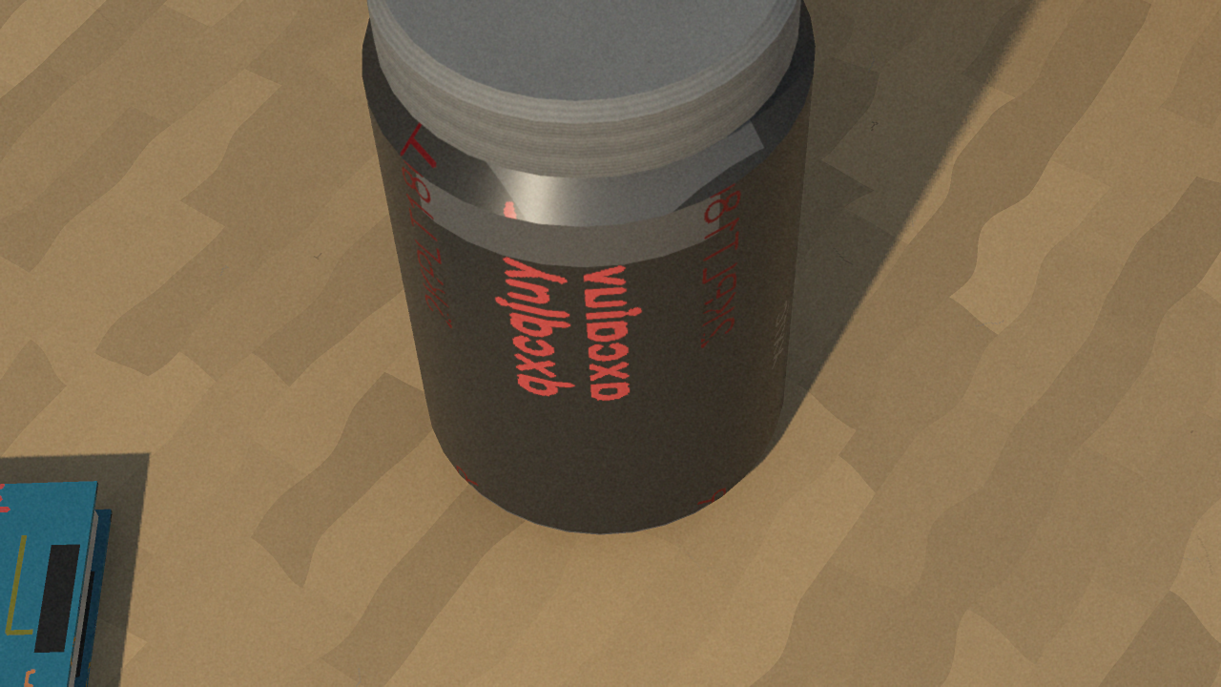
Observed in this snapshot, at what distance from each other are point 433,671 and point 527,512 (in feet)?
0.101

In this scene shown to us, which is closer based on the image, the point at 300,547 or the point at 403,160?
the point at 403,160

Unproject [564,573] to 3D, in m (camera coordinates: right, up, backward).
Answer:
(-0.008, -0.040, -0.330)

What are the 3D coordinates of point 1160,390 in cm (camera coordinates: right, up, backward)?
(10.0, -0.9, -34.7)

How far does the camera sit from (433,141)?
0.260 meters

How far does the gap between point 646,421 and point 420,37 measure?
78mm

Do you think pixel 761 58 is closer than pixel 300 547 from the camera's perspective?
Yes

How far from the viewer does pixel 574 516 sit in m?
0.323

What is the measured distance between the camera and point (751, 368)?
304 mm

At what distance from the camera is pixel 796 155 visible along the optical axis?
0.898 ft

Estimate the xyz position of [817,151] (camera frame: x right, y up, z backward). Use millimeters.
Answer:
(41, 38, -381)

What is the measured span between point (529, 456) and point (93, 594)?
0.268 ft

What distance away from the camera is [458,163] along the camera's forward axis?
0.847 ft

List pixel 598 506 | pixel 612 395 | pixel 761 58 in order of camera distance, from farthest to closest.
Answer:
pixel 598 506
pixel 612 395
pixel 761 58

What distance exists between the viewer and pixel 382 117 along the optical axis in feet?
0.873

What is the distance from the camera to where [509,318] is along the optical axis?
0.910 feet

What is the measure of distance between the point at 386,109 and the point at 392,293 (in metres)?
0.101

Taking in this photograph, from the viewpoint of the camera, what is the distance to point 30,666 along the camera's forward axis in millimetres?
311

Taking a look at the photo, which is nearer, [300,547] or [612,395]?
[612,395]

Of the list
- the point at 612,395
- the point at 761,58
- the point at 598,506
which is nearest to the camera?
the point at 761,58

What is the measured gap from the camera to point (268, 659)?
32.2 centimetres

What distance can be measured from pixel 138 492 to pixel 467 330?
8.7 cm

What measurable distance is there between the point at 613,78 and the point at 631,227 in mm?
23
